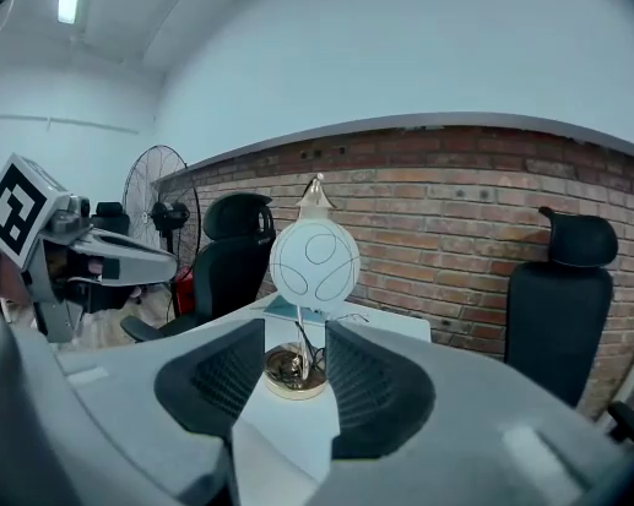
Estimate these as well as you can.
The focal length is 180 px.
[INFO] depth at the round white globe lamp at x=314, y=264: 214 mm
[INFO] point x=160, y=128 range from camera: 1484 mm
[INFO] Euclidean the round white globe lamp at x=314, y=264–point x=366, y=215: 555 mm
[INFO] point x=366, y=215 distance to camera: 709 mm
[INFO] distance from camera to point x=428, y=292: 637 mm
